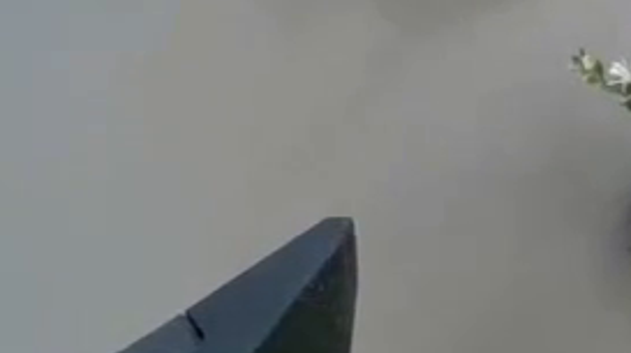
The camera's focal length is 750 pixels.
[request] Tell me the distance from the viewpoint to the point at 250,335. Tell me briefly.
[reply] The point at 250,335 appears at a camera distance of 75 millimeters.
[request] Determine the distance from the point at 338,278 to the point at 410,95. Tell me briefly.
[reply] The straight-line distance between the point at 338,278 and the point at 410,95 is 338 millimeters.
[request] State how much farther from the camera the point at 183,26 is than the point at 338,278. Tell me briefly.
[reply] The range offset of the point at 183,26 beyond the point at 338,278 is 343 millimeters.
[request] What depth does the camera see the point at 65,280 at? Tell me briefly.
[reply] The camera is separated from the point at 65,280 by 396 millimeters.
